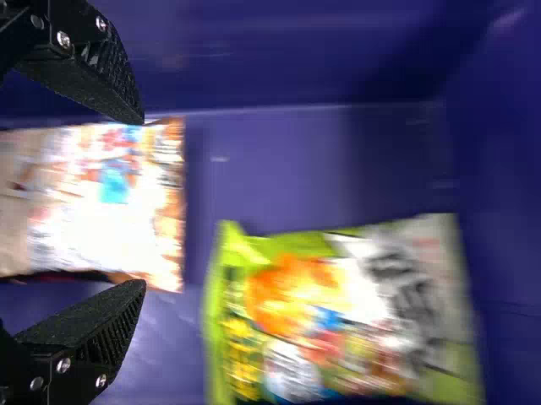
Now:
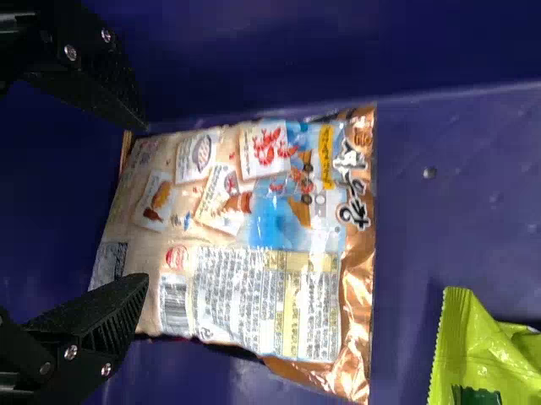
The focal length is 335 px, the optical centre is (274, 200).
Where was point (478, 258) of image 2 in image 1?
[244, 204]
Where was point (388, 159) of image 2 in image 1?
[194, 149]
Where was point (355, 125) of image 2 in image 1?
[169, 128]
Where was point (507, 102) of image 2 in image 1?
[260, 116]
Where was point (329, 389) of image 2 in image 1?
[154, 286]
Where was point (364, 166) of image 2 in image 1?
[174, 151]
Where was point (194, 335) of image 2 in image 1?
[59, 267]
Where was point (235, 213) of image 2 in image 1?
[85, 183]
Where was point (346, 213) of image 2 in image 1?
[164, 181]
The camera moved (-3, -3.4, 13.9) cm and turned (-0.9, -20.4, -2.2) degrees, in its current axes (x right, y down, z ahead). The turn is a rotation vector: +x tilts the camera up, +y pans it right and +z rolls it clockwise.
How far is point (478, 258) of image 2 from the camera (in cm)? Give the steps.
In image 1: (244, 204)
Lens distortion: small
Corrected for the turn = (244, 204) rotated by (0.9, 20.4, 2.2) degrees = (365, 200)
Disparity in x = 365 - 478 = -113 px
Pixels from centre = 365 - 274 = 91 px
Depth = (focal length * move right - pixels from centre * move ahead) / disparity = (335 * (-3) - 91 * 13.9) / (-113) = (-1005 - 1264.9) / (-113) = -2269.9 / (-113) = 20.1 cm
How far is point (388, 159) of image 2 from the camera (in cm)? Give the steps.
In image 1: (194, 149)
Lens distortion: small
Corrected for the turn = (194, 149) rotated by (0.9, 20.4, 2.2) degrees = (317, 144)
Disparity in x = 317 - 388 = -71 px
Pixels from centre = 317 - 274 = 43 px
Depth = (focal length * move right - pixels from centre * move ahead) / disparity = (335 * (-3) - 43 * 13.9) / (-71) = (-1005 - 597.7) / (-71) = -1602.7 / (-71) = 22.6 cm
